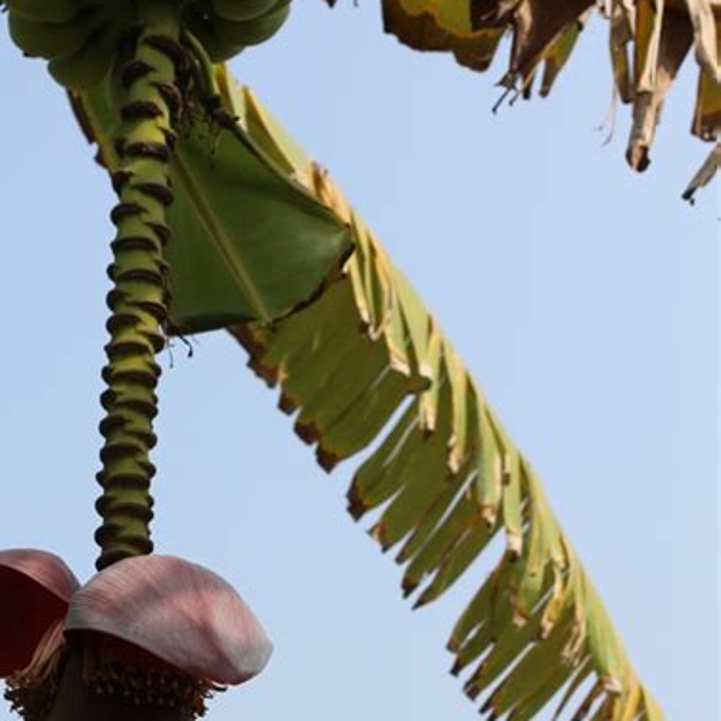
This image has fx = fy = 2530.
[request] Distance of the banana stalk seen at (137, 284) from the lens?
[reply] 198.1 cm
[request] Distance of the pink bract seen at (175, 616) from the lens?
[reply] 179.6 cm
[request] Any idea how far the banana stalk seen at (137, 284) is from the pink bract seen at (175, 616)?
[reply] 30.6 cm
